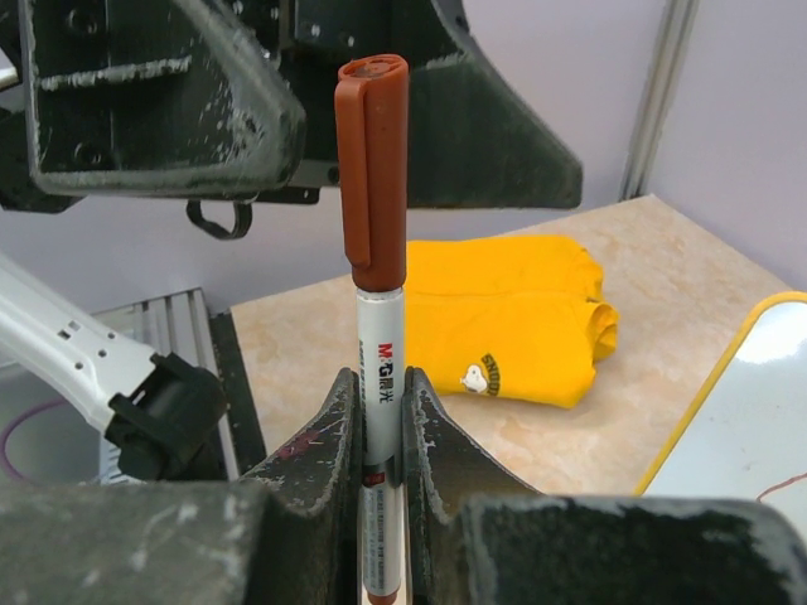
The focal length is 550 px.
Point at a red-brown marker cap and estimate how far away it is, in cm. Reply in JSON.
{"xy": [371, 87], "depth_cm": 8.8}
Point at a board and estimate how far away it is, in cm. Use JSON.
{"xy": [806, 435], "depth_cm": 32.5}
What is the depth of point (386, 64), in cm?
9.3
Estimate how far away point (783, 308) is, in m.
0.34
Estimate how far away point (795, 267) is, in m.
0.72
